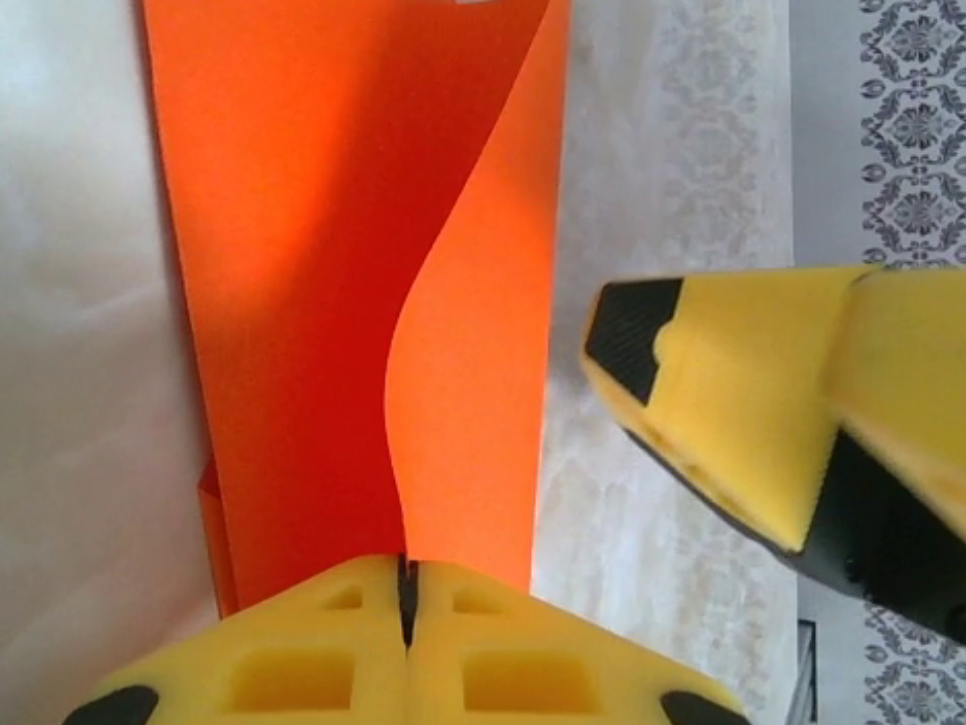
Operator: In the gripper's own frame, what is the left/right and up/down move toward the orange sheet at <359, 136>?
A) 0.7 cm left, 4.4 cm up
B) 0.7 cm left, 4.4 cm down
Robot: A
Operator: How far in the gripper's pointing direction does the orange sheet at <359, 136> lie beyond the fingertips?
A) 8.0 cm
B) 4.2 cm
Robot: B
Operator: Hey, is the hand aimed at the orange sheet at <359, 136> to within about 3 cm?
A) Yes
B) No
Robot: B
